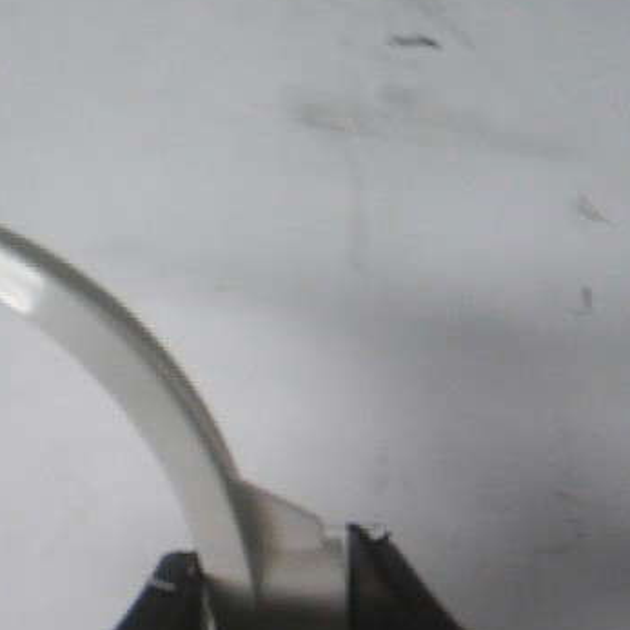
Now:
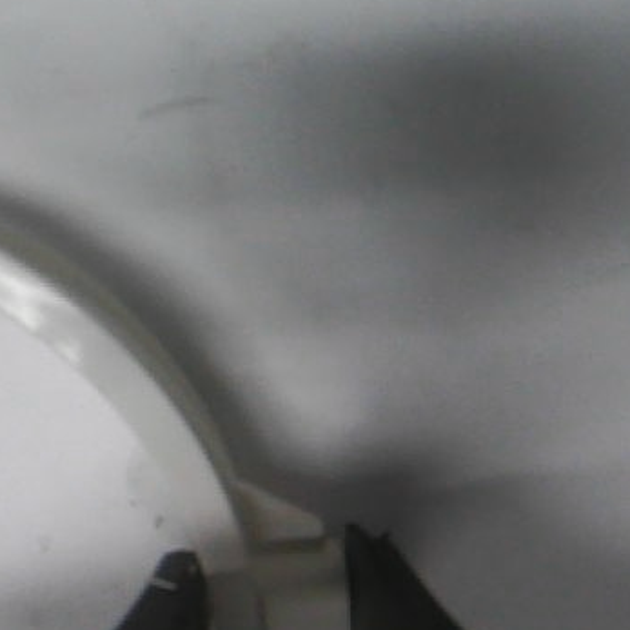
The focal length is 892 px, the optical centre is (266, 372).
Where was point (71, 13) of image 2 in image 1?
out of view
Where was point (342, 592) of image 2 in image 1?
moved
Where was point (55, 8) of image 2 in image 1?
out of view
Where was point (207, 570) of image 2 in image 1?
on the gripper
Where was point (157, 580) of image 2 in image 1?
on the gripper
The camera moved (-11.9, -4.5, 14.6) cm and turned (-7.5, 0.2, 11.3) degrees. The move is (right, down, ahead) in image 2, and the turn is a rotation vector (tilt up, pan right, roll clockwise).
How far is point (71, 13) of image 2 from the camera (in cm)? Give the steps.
In image 1: out of view, so can't triangulate
Estimated depth ≈ 12.3 cm
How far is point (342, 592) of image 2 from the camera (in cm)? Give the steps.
In image 1: it moved, so can't triangulate
Estimated depth ≈ 11.3 cm
